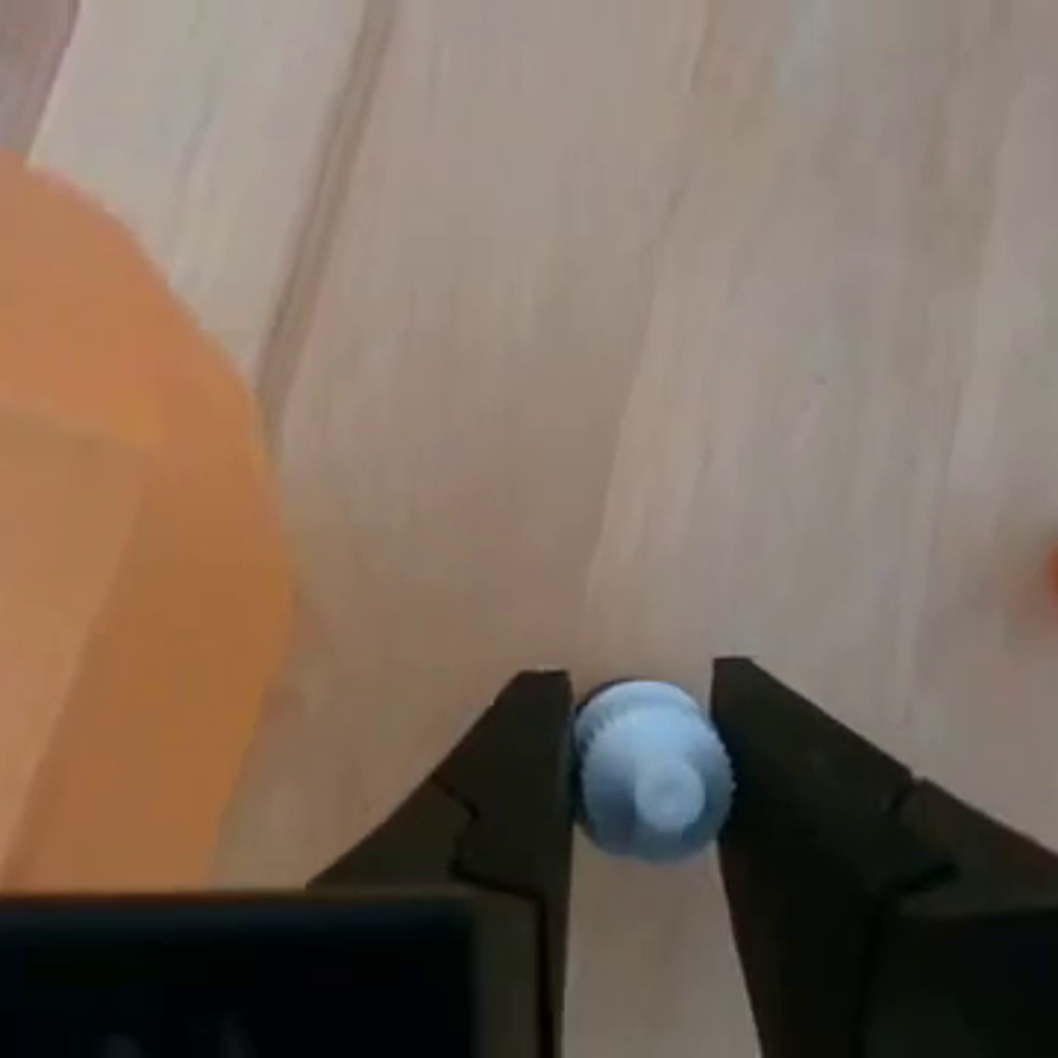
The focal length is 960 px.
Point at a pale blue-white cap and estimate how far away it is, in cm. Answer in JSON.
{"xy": [645, 771], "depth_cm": 8.6}
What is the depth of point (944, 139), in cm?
14.1
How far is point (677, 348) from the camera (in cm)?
13.2
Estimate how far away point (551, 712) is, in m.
0.089
